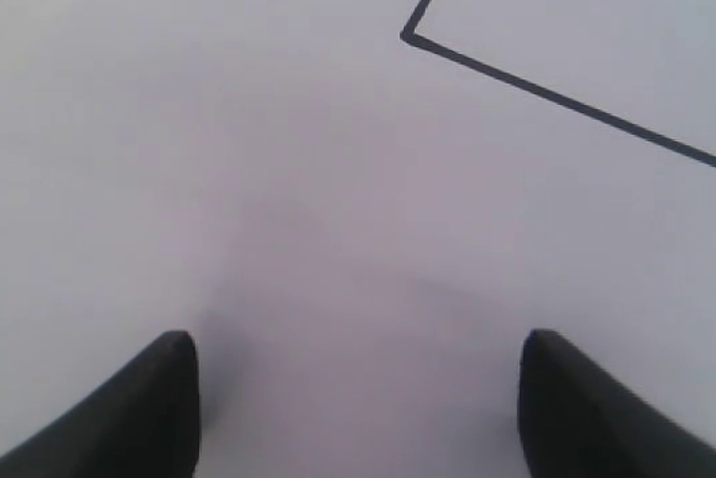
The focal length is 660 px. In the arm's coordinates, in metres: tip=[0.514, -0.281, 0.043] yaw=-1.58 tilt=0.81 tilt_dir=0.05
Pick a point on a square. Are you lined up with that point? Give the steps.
Square: at (626, 16)
Spot straight below the gripper: (361, 390)
Error right in the picture: about 0.069 m
Error up in the picture: about 0.096 m
Picture right, in the arm's axes = (cos(yaw), sin(yaw)) = (cos(-1.58), sin(-1.58)) = (-0.009, -1.000)
Picture up, in the arm's axes = (-sin(yaw), cos(yaw)) = (1.000, -0.009)
Move = error right * picture right + error up * picture up = 0.069 * (-0.009, -1.000) + 0.096 * (1.000, -0.009) = (0.095, -0.070) m
Target = tip + move = (0.514, -0.281) + (0.095, -0.070) = (0.609, -0.351) m
Length of the move = sqrt(0.095^2 + (-0.070)^2) = 0.118 m
Lined up (within 0.02 m)? 0.118 >= 0.02, so no
